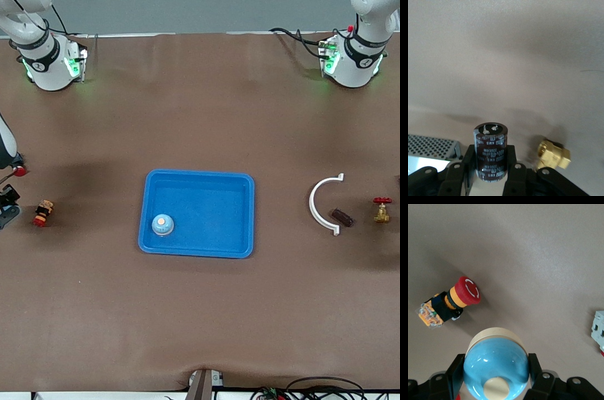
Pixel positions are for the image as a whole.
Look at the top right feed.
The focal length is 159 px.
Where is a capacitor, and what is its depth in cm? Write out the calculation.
Location: (490, 147)
Endpoints: (490, 122), (490, 182)
Apparent size = 182 - 122 = 60 px
Real size: about 5.3 cm
Distance = focal length * real size / apparent size = 159 * 5.3 / 60 = 14.0 cm
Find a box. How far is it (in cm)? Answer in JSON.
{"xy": [414, 154], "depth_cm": 21.3}
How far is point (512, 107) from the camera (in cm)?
19.6
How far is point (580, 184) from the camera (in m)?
0.24
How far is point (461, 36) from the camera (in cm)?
16.7
